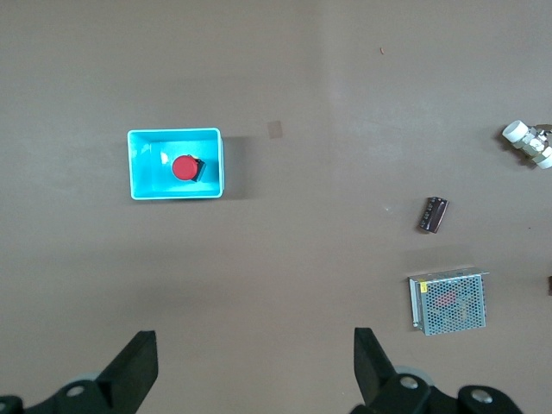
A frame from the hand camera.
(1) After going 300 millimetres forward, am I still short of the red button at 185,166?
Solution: Yes
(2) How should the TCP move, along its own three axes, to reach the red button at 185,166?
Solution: 13.4 centimetres to the left, 10.0 centimetres up, 35.9 centimetres forward
